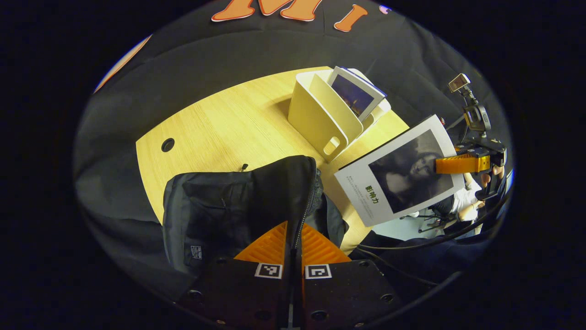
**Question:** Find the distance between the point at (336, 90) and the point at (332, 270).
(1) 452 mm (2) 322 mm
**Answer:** 1

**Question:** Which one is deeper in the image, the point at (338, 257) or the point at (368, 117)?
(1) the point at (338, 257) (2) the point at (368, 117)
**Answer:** 2

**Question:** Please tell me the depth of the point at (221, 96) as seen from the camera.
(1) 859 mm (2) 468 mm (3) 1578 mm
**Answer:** 2

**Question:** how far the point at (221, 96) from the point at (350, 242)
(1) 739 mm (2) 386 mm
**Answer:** 1

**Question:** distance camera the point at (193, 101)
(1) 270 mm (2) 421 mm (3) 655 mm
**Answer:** 2

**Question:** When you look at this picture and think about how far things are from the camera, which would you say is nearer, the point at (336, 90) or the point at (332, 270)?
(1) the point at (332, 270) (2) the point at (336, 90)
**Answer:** 1

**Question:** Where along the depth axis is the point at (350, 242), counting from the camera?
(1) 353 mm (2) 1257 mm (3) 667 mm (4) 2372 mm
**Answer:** 1

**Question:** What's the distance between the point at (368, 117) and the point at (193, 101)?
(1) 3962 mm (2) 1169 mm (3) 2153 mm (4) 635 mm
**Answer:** 4

